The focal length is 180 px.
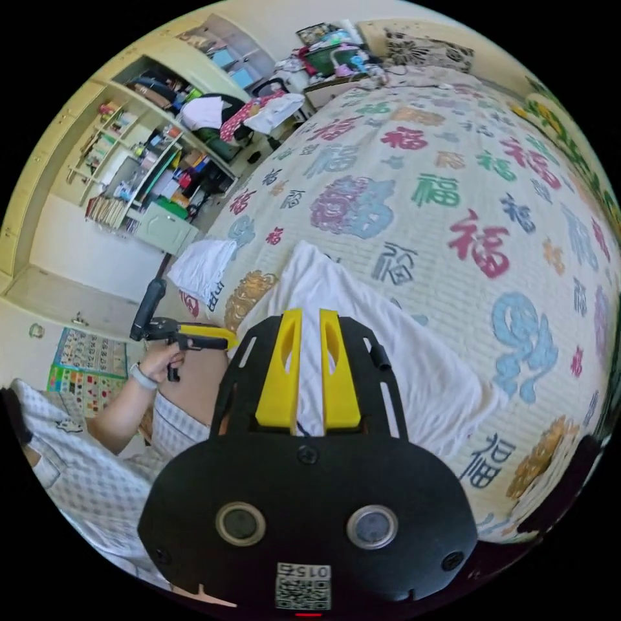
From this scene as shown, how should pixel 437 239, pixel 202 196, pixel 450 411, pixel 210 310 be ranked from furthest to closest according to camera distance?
pixel 202 196, pixel 210 310, pixel 437 239, pixel 450 411

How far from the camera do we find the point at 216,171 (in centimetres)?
116.5

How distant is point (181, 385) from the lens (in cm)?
27.1

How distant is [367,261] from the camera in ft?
0.769

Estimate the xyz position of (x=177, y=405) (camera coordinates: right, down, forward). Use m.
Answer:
(-0.239, 0.159, 0.246)

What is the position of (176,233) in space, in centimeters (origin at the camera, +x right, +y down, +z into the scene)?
(-121.0, -73.5, 126.3)

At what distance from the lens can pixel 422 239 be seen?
205mm

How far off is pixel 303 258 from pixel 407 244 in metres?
0.161

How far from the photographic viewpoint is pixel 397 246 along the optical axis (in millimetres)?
219

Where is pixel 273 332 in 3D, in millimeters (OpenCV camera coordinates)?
(-21, 9, 96)

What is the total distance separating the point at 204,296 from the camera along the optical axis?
0.368 m

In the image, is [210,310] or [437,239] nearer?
[437,239]

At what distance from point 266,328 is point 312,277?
0.186 metres

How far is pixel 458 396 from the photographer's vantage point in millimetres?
150

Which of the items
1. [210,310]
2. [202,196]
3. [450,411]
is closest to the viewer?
[450,411]

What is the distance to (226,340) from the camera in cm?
28.7

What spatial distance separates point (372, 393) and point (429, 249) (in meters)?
0.217

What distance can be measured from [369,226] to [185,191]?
6.618ft

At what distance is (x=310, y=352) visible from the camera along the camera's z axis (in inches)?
9.67

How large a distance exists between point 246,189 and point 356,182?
0.358m

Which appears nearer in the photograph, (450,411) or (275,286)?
(450,411)

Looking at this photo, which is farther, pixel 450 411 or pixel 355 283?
pixel 355 283

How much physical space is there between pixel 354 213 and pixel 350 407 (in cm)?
28.5
